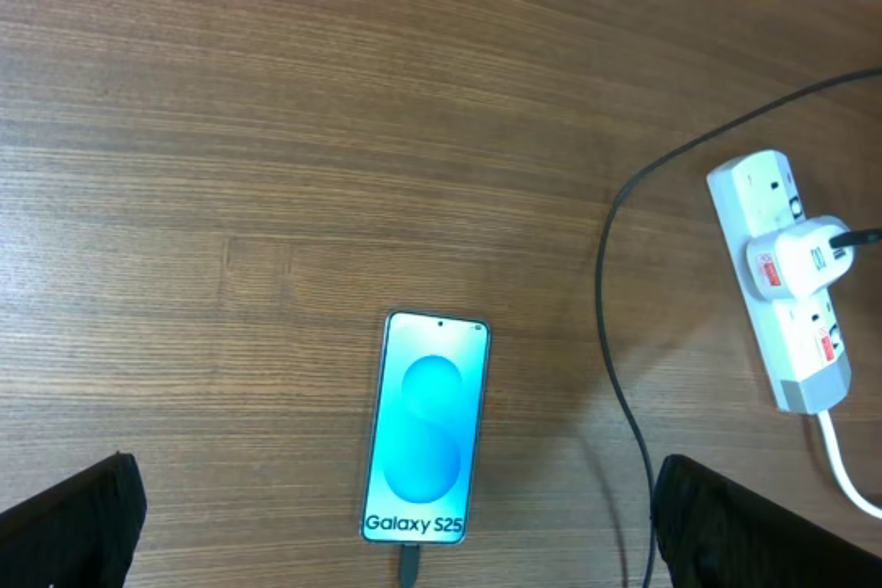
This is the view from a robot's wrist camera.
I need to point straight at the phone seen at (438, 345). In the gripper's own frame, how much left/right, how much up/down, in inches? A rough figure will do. right 1 inch; down 4 inches
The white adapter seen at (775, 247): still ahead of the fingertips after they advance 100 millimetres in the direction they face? yep
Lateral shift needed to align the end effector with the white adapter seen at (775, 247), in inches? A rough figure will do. right 10 inches
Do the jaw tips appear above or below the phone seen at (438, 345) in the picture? below
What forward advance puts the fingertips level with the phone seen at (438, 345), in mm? 223 millimetres
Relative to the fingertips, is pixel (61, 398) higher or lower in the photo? higher
